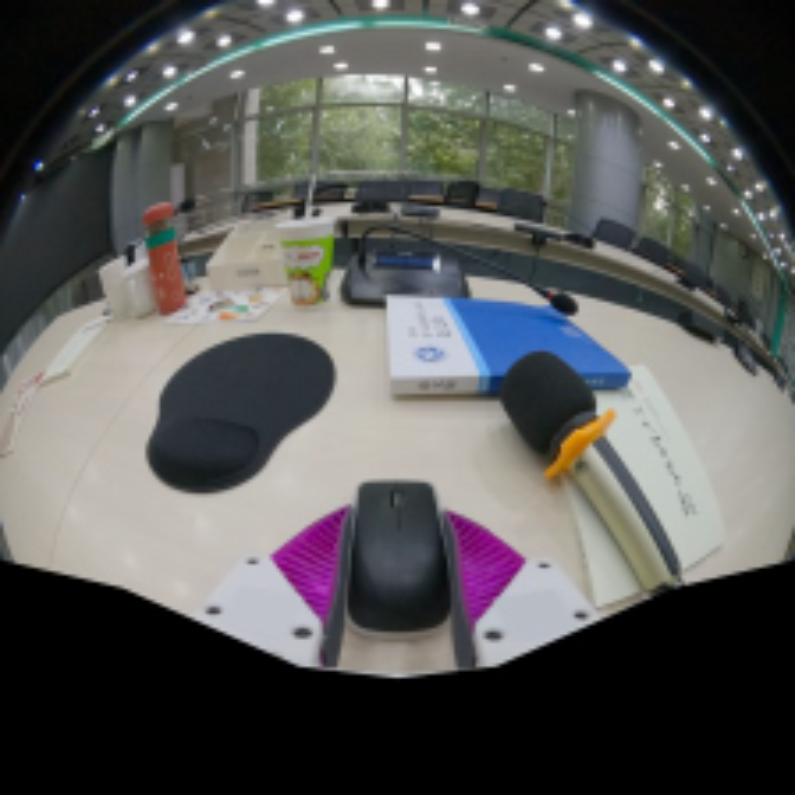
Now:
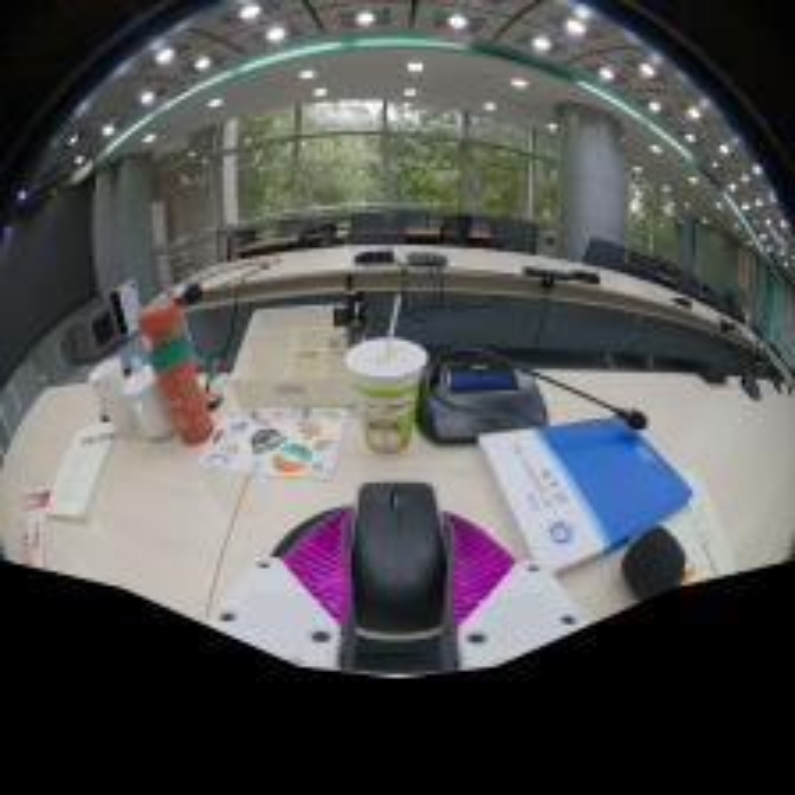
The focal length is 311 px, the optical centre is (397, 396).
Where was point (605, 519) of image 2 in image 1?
[490, 356]
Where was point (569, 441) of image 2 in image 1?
[478, 308]
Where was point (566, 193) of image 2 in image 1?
[579, 174]
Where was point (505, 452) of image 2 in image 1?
[405, 305]
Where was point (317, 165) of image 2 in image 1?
[342, 135]
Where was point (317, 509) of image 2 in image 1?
[235, 335]
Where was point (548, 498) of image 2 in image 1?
[429, 332]
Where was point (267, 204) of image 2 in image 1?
[289, 170]
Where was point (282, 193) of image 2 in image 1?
[303, 160]
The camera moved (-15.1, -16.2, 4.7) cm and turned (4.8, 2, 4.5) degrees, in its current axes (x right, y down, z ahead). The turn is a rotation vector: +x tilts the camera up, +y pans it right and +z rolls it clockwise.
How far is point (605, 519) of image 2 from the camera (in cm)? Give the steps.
Match in image 1: (490, 356)
Lens distortion: too large to triangulate
Estimated depth ≈ 27.1 cm
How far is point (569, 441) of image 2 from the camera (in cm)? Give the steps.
Match in image 1: (478, 308)
Lens distortion: too large to triangulate
Estimated depth ≈ 38.6 cm
